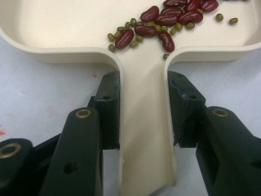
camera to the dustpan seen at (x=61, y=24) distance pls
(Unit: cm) 11.5 cm
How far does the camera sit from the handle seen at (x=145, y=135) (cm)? 9.7 cm
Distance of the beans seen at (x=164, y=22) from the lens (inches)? 4.3 in
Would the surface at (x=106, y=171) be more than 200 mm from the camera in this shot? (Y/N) N
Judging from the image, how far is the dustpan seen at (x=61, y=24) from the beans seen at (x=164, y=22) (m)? 0.066 m
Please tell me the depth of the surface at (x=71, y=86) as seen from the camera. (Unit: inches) 4.6 in
